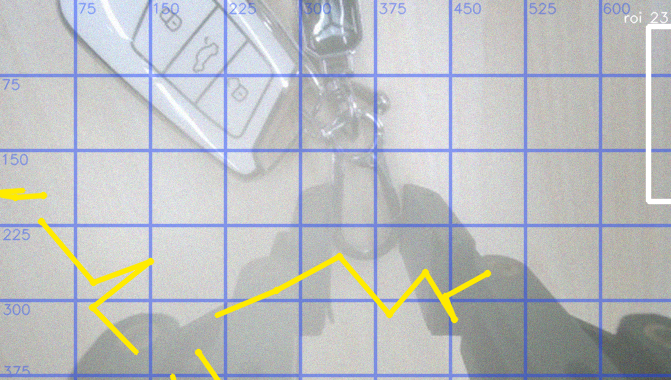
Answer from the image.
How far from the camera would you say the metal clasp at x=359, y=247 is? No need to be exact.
5 in
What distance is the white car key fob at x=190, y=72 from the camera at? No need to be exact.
3 in
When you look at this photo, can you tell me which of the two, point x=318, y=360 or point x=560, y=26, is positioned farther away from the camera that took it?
point x=318, y=360
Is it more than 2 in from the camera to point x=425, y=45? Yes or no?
yes
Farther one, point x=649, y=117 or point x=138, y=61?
point x=649, y=117
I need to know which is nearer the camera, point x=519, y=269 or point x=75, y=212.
point x=519, y=269
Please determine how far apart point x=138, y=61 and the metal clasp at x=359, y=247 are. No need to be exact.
3 in
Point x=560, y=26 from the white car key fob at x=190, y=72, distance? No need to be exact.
4 in
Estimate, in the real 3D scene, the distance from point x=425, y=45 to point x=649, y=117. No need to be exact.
3 in
